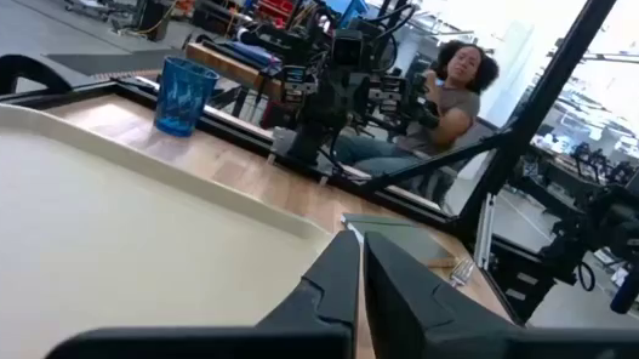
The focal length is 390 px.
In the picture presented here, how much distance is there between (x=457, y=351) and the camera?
4.8cm

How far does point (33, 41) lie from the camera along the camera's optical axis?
3305mm

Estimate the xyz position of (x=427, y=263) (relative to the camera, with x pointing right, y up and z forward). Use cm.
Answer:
(17.1, -13.3, 61.3)

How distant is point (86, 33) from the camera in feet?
13.57

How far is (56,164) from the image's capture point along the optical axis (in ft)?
1.48

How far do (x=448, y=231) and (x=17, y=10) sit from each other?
187.15 inches

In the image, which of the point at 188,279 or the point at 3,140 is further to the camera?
the point at 3,140

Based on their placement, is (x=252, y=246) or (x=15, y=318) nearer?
(x=15, y=318)

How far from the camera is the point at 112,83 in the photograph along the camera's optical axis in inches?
28.23

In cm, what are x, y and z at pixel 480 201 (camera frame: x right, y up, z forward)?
(32.0, -4.5, 76.4)

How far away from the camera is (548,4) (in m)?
4.16

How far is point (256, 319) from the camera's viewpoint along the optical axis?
35.5 cm

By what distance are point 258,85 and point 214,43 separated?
0.33 meters

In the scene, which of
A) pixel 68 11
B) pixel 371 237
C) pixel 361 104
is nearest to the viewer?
pixel 371 237

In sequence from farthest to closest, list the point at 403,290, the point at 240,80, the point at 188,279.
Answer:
the point at 240,80, the point at 188,279, the point at 403,290

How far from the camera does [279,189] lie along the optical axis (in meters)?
0.64

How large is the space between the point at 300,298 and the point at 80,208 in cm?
40.3

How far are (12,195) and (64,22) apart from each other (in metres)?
4.71

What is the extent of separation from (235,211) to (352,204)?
26.5 centimetres

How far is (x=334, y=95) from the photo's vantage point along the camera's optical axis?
69.3 centimetres

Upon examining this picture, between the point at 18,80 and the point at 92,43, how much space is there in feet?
13.19

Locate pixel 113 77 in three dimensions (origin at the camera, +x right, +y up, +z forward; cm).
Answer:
(-38.3, 19.1, 74.2)

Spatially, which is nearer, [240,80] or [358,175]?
[358,175]
